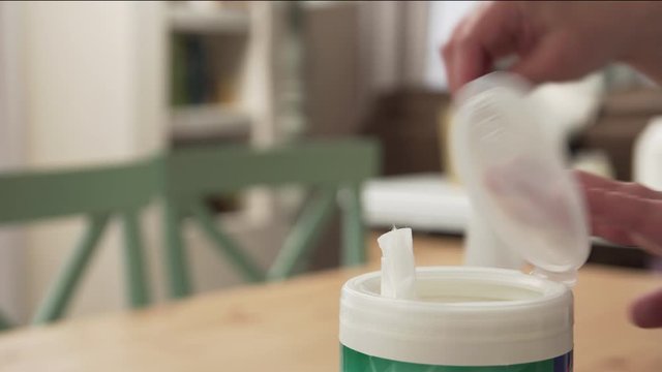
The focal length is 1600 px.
Question: Which object, the point at (650, 315) or the container opening, has more distance to the camera?
Answer: The point at (650, 315), by depth.

Question: Distance, the white wipe located at (397, 264) to the open lid located at (520, 176)? Roughly is fine.
Answer: My estimate is 6 centimeters.

Question: camera to the open lid located at (520, 176) distance pls
Roughly is fine.
Answer: I'd estimate 63 centimeters.

Question: Camera distance of the white wipe located at (397, 264)? Roughly is fine.
Answer: That's 62 centimeters.

Question: distance from camera to the point at (525, 316)? Roughly is fine.
Answer: I'd say 60 centimeters.

Question: Is the point at (655, 7) further back in the scene than the point at (462, 142)?
Answer: Yes.

Question: Say how far the container opening located at (464, 290) is from the point at (650, 315). Roughly is fine.
Answer: ~14 centimeters

